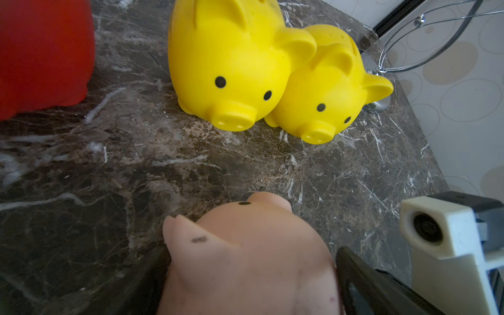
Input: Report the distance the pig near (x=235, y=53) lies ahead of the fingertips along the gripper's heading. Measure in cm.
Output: approx. 6.2 cm
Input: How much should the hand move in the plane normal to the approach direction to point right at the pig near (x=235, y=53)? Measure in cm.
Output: 0.9 cm to the left, 9.3 cm up
